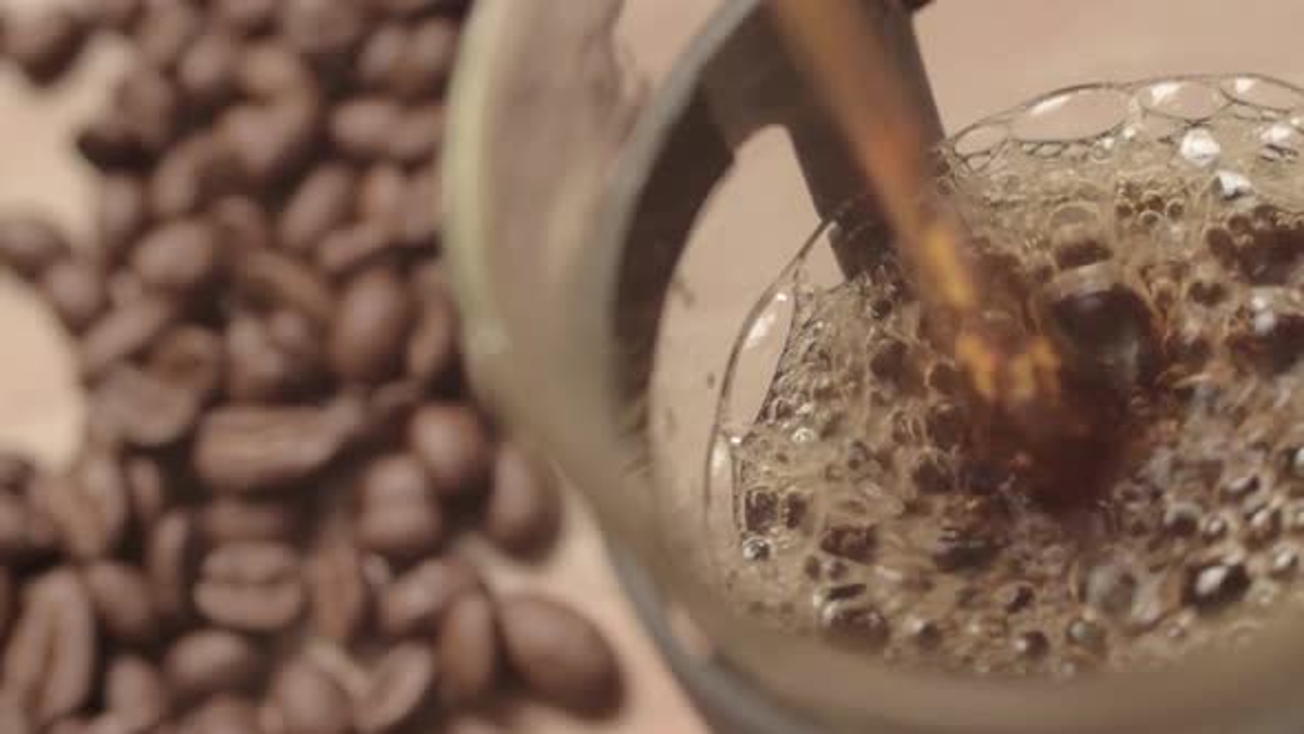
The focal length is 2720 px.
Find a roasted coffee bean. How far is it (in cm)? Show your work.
Pixel: (270, 445)
Edge pixels: (193, 460), (356, 427)
Size in the image = sqrt((356 - 193)^2 + (460 - 427)^2) = 166 px
Real size ≈ 1.2 cm
Depth = focal length * real size / size in the image = 2720 * 1.2 / 166 = 19.7 cm
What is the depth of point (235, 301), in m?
0.213
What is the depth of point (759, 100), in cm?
16.3
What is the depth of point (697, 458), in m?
0.165
